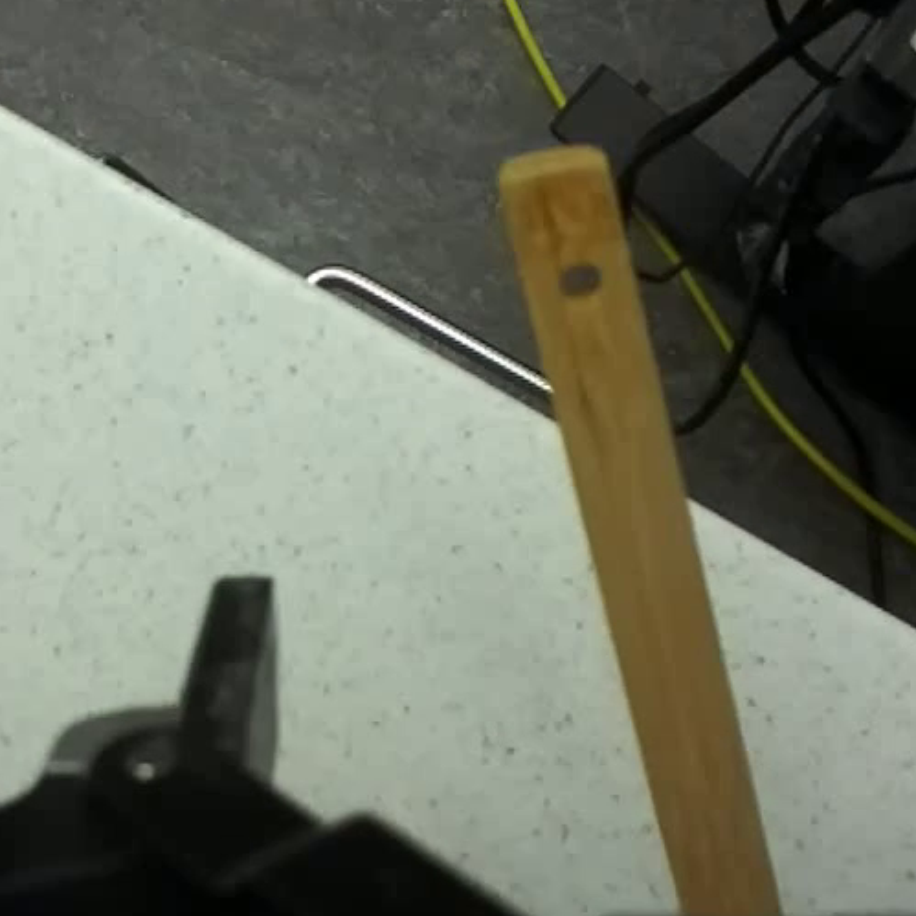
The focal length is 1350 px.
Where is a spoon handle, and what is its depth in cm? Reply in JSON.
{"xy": [641, 535], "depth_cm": 18.9}
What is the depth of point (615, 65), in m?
1.252
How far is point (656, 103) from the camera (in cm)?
120.2
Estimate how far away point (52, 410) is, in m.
0.343
